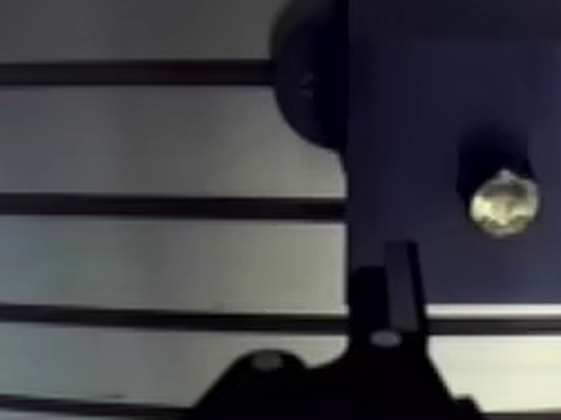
**Question:** Tell me if the dark blue block at (495, 130) is nearer to the camera than 0.1 meters.
**Answer:** No.

**Question:** does the point at (135, 161) sit further than 0.17 meters away from the lens
**Answer:** Yes.

**Question:** What's the camera depth reading for the point at (86, 39)?
**Answer:** 0.267 meters.

